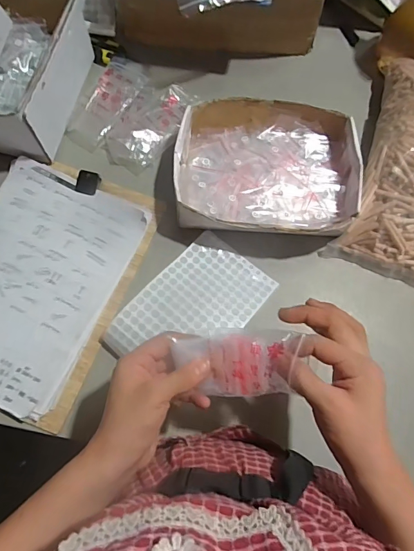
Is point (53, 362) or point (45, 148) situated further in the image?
point (45, 148)

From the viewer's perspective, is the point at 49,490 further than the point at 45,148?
No

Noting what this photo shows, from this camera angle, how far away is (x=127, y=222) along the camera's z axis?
54.0 centimetres

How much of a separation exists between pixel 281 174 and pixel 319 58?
0.26 meters

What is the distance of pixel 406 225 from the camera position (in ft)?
1.71

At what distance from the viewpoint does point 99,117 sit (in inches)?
23.21

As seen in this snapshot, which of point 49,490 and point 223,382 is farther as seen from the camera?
point 223,382

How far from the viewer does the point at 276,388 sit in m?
0.35

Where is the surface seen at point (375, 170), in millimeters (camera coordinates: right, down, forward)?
(229, -143, 539)

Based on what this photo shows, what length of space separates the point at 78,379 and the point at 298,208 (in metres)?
0.36

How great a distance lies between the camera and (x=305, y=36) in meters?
0.62

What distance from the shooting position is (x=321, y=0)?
0.57 metres

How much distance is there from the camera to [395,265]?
53.6cm

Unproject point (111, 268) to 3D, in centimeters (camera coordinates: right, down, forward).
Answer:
(-12.4, -0.9, 52.4)

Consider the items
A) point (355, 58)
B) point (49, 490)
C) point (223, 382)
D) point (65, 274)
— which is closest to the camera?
point (49, 490)

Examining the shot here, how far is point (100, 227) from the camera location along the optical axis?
1.777 ft

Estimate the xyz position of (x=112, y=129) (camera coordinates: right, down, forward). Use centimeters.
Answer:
(-13.6, -21.1, 57.7)

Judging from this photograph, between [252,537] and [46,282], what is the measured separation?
15.37 inches

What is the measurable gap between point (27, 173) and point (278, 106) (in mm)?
363

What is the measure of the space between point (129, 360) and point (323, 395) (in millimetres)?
175

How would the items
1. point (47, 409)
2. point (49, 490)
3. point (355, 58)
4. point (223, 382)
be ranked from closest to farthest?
1. point (49, 490)
2. point (223, 382)
3. point (47, 409)
4. point (355, 58)

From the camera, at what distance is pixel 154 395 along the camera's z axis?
0.35 m

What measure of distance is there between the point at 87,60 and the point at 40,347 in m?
0.43
